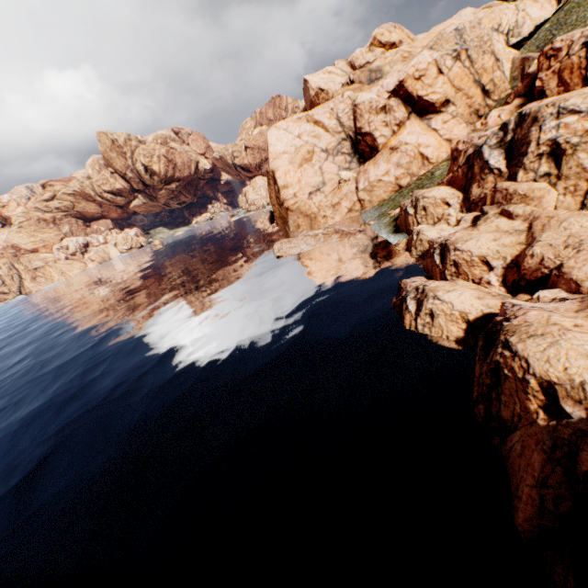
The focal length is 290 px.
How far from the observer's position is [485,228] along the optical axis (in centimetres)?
2136

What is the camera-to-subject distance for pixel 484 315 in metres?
15.9

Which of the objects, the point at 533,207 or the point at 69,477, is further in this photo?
the point at 533,207

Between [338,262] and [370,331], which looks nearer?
[370,331]

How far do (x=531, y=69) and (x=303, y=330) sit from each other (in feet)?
185

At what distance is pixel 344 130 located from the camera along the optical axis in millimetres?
58531

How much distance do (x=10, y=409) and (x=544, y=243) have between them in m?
43.4

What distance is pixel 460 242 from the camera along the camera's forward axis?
66.2 ft

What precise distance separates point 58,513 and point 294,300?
67.9 feet

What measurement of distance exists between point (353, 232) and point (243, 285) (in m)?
16.9

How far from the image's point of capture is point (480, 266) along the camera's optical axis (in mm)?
19109

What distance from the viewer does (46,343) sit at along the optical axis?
4303cm

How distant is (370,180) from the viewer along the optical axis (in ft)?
163

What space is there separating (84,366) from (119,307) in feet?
63.2

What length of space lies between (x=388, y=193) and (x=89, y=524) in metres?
50.6

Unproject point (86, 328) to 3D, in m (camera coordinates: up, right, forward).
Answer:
(-5.03, -30.24, 42.91)

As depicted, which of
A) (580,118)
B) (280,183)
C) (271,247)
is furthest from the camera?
(280,183)

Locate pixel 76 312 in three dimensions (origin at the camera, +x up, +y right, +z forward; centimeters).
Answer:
(-350, -4035, 5459)

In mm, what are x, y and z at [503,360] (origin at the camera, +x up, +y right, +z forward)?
(-2375, 7454, 10484)

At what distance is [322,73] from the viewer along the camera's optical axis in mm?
70750

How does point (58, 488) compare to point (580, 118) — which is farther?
point (580, 118)

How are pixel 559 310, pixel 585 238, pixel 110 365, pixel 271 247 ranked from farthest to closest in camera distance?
pixel 271 247 → pixel 110 365 → pixel 585 238 → pixel 559 310

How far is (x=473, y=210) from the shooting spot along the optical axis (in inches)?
1021
